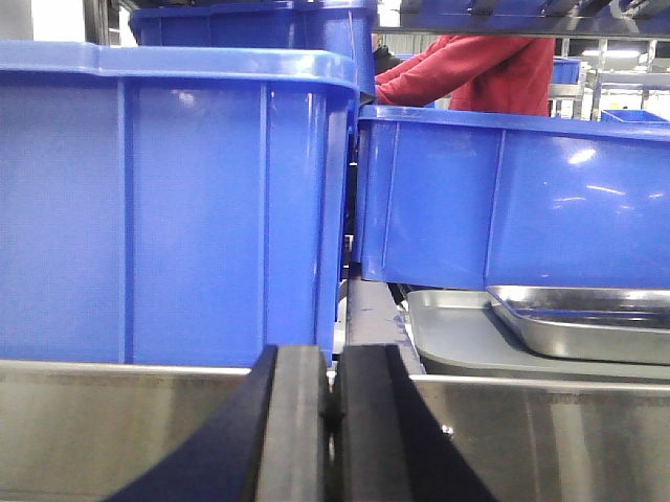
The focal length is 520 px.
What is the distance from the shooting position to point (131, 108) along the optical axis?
257mm

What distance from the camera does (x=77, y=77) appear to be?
0.829ft

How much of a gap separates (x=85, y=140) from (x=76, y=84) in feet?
0.090

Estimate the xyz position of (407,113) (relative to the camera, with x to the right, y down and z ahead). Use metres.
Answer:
(0.081, -0.110, 0.495)

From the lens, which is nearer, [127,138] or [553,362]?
[127,138]

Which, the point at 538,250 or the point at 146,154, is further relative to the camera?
the point at 538,250

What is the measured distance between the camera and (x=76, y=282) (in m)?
0.271

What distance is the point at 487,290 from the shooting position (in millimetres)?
485

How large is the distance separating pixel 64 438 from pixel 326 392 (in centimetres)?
23.5

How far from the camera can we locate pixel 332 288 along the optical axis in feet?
0.968

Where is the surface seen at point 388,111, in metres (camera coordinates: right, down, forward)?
(0.063, -0.112, 0.494)

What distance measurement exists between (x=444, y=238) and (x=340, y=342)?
20.9cm

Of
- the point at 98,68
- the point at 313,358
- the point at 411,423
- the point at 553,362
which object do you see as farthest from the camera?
the point at 553,362

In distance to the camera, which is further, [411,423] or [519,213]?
[519,213]

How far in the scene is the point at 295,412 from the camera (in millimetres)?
90

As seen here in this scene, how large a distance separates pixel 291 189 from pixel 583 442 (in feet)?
0.621

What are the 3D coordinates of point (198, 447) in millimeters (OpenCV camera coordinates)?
(-18, 33, 77)

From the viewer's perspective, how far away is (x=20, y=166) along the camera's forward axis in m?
0.264

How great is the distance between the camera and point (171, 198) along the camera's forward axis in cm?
26.5

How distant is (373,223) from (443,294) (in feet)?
0.323

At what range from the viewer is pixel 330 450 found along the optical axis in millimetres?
87

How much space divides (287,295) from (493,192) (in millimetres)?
307

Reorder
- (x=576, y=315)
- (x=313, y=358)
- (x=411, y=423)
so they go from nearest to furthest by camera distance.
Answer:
1. (x=411, y=423)
2. (x=313, y=358)
3. (x=576, y=315)
